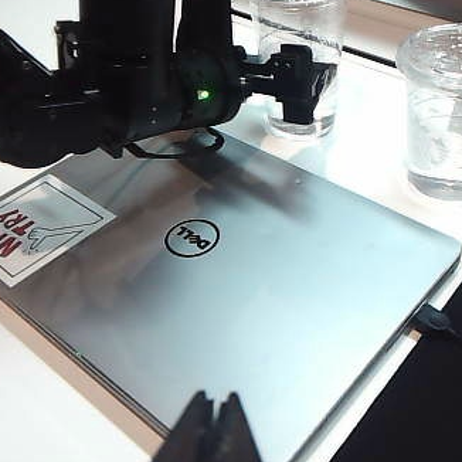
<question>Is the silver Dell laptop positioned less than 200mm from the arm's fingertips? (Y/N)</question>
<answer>N</answer>
